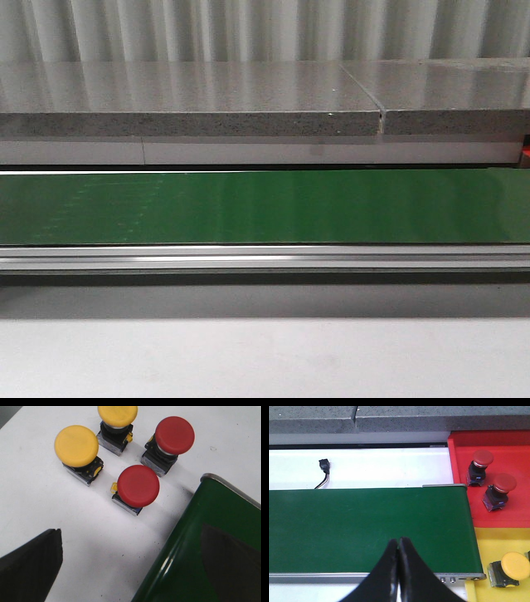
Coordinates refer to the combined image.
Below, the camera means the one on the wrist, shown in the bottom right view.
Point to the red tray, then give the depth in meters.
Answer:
(514, 459), 0.476 meters

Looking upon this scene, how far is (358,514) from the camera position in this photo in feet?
1.106

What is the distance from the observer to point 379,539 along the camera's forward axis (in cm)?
31.2

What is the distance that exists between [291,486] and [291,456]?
0.323 feet

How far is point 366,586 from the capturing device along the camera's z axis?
69mm

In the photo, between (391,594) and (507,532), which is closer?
(391,594)

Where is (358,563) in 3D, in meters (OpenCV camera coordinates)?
(-0.057, 0.093, 0.294)

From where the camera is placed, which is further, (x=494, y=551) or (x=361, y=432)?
(x=361, y=432)

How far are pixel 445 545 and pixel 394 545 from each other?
218mm

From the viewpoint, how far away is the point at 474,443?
493 millimetres

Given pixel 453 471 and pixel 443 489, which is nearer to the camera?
pixel 443 489

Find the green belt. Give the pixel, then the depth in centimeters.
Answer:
(367, 529), 32.2 centimeters

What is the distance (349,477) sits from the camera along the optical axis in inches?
18.56

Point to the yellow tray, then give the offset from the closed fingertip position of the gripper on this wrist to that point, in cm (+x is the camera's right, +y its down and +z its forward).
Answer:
(502, 545), offset (18.4, 5.1, 24.8)

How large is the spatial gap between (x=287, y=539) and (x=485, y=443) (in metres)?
0.469

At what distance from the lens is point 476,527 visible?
1.164 ft

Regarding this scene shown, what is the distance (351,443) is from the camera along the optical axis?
0.527m

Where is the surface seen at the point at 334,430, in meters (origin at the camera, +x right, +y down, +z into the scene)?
(-0.145, -0.157, 0.464)

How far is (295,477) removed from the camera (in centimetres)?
47.9

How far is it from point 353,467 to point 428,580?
0.446 meters
